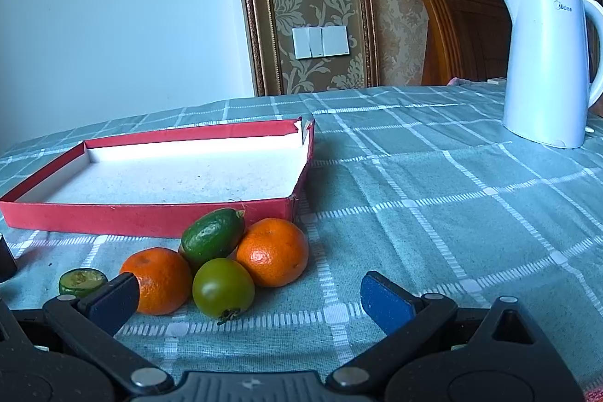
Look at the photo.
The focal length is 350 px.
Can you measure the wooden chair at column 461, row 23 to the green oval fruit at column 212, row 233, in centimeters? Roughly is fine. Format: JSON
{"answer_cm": 126}

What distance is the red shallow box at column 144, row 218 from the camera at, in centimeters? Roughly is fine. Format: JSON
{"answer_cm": 27}

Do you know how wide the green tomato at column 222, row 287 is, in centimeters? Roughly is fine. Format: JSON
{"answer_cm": 4}

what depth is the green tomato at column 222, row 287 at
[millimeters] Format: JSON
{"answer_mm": 182}

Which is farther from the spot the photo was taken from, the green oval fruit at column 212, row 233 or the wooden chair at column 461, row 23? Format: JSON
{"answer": "wooden chair"}

